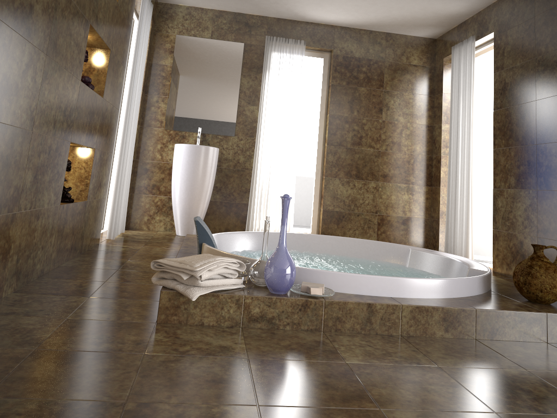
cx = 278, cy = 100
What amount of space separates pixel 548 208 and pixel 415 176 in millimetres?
1942

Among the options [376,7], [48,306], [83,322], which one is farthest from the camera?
[376,7]

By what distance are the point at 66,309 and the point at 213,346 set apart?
2.30ft

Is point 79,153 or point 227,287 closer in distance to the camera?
point 227,287

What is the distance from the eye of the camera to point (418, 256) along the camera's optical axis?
337cm

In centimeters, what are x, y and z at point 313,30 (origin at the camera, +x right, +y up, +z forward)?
(41, 83, 554)

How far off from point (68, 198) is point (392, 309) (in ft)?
6.54

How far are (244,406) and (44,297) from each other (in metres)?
1.26

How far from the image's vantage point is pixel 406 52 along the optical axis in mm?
5654

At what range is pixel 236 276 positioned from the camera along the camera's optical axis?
202cm

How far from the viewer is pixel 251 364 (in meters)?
1.50

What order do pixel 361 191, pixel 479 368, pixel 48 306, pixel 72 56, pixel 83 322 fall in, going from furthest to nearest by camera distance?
pixel 361 191 > pixel 72 56 > pixel 48 306 > pixel 83 322 > pixel 479 368

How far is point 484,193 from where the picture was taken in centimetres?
509

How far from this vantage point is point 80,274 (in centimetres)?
257

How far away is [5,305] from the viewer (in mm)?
1900

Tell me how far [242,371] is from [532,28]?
12.0ft

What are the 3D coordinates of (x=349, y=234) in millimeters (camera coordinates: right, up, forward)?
(785, -1481, 5197)

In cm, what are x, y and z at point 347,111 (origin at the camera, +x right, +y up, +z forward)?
(80, -12, 543)

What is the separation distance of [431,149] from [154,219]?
126 inches

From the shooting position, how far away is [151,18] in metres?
4.73

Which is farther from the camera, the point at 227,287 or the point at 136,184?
the point at 136,184

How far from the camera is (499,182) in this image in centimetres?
417

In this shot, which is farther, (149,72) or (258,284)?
(149,72)
